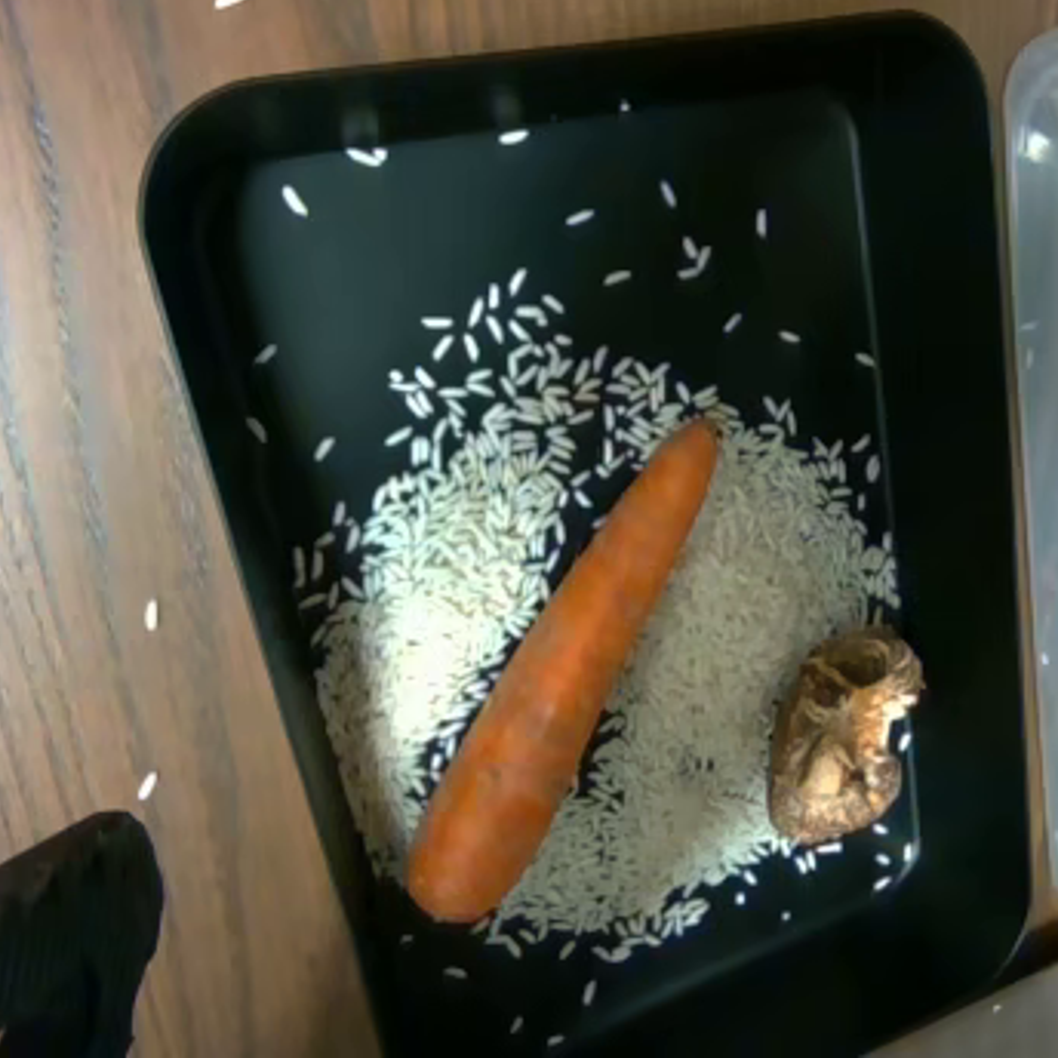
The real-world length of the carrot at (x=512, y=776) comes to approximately 133 mm.
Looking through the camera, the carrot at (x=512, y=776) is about 231 mm away.
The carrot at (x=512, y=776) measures 24 mm across.
